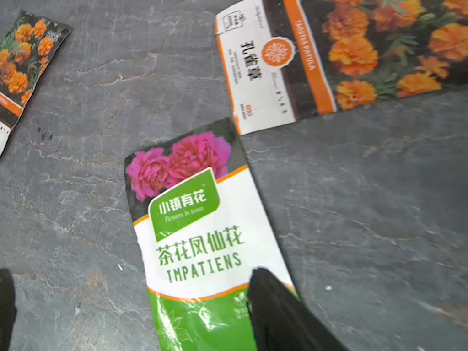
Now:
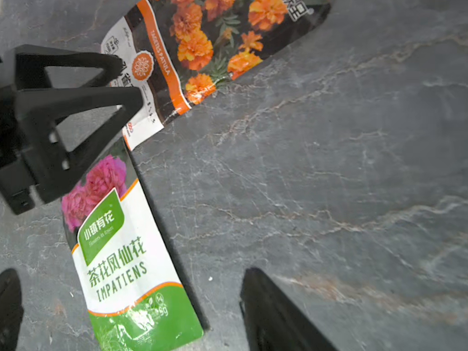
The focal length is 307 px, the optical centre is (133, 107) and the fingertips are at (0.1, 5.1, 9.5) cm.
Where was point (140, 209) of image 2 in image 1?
[242, 197]
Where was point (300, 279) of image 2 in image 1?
[448, 310]
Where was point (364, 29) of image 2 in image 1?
out of view
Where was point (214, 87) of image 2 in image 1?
[373, 98]
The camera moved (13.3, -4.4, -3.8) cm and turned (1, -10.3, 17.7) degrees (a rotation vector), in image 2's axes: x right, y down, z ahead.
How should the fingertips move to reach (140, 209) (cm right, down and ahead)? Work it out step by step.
Same point in image 1: (242, 197)
Lens distortion: small
With the camera's turn undone = (242, 197) rotated by (-1, 10.3, -17.7) degrees = (335, 161)
Parallax in x = 335 - 140 = 195 px
Pixels from centre = 335 - 133 = 202 px
Depth = (focal length * move right - pixels from centre * move ahead) / parallax = (307 * 13.3 - 202 * (-3.8)) / 195 = (4083.1 - (-767.6)) / 195 = 4850.7 / 195 = 24.9 cm
Right of the camera ~ 0.6 cm
Down from the camera ~ 7.7 cm
Offset = (right, down, depth) - fingertips = (0.6, 7.7, 24.9) - (0.1, 5.1, 9.5) = (0.5, 2.6, 15.4) cm
Between the fingers? no
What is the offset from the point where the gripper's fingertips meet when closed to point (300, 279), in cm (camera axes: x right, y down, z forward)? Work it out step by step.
Same point in image 1: (448, 310)
Lens distortion: small
With the camera's turn undone = (448, 310) rotated by (-1, 10.3, -17.7) degrees = (662, 229)
Parallax in x = 662 - 300 = 362 px
Pixels from centre = 662 - 133 = 529 px
Depth = (focal length * move right - pixels from centre * move ahead) / parallax = (307 * 13.3 - 529 * (-3.8)) / 362 = (4083.1 - (-2010.2)) / 362 = 6093.3 / 362 = 16.8 cm
Right of the camera ~ 9.2 cm
Down from the camera ~ 8.8 cm
Offset = (right, down, depth) - fingertips = (9.2, 8.8, 16.8) - (0.1, 5.1, 9.5) = (9.1, 3.7, 7.3) cm
Between the fingers? no
